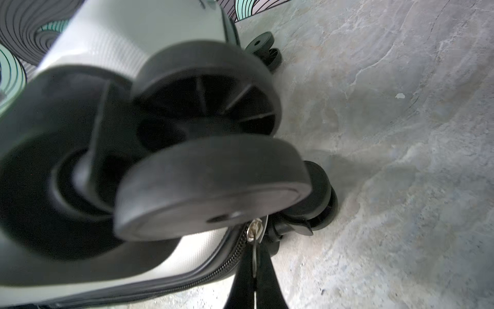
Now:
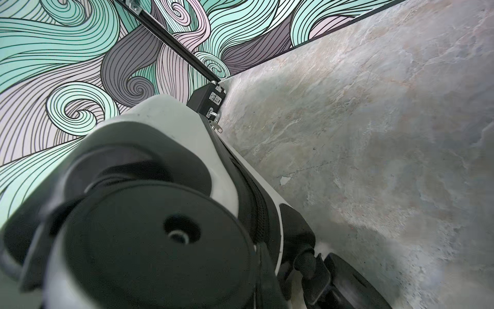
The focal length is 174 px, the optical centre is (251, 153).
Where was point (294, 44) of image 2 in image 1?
[240, 18]
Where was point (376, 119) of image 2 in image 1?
[299, 74]
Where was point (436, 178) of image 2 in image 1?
[331, 107]
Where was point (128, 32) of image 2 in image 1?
out of view
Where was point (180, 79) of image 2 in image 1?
hidden
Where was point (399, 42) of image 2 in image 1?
[316, 18]
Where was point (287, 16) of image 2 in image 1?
out of view
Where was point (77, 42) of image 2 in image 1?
out of view
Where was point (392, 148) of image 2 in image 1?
[308, 92]
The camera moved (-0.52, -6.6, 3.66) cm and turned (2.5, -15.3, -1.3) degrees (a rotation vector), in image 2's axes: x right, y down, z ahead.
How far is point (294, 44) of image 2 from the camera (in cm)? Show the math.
Same point in image 1: (240, 18)
Lens distortion: small, but non-square pixels can throw off triangulation
Estimated depth ≈ 47.2 cm
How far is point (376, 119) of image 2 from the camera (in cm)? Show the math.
Same point in image 1: (299, 74)
Lens distortion: small, but non-square pixels can throw off triangulation
Estimated depth ≈ 22.1 cm
